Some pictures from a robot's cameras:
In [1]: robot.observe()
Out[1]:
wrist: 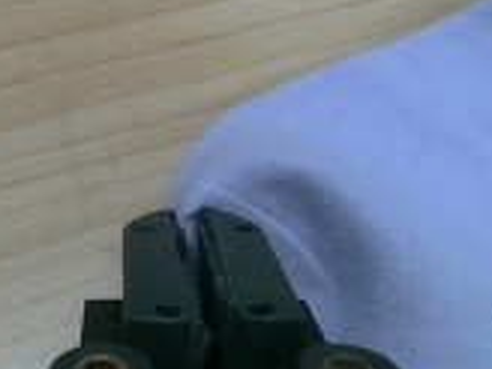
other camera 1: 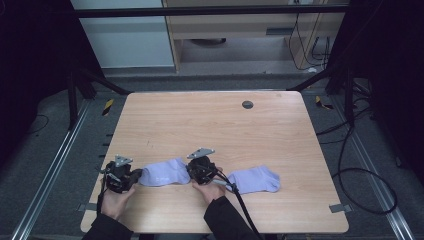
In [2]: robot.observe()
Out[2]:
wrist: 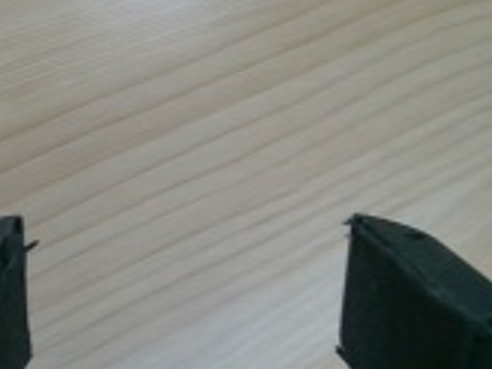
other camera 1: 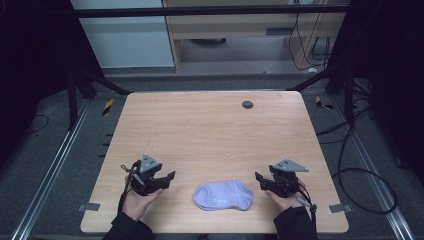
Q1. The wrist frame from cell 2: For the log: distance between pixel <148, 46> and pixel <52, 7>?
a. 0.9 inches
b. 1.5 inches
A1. b.

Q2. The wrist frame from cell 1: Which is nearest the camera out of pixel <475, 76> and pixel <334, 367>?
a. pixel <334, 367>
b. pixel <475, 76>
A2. a.

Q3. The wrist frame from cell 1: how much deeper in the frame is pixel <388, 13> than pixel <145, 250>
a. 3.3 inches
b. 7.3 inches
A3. a.

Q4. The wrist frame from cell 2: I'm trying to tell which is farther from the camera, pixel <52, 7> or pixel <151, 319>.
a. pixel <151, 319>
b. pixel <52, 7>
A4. b.

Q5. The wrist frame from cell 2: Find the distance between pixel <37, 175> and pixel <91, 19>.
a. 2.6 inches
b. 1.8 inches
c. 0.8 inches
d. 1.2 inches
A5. a.

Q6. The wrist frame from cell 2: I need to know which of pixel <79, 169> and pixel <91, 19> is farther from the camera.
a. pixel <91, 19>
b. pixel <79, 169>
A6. a.

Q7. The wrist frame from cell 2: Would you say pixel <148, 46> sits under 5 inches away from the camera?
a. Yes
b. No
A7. b.

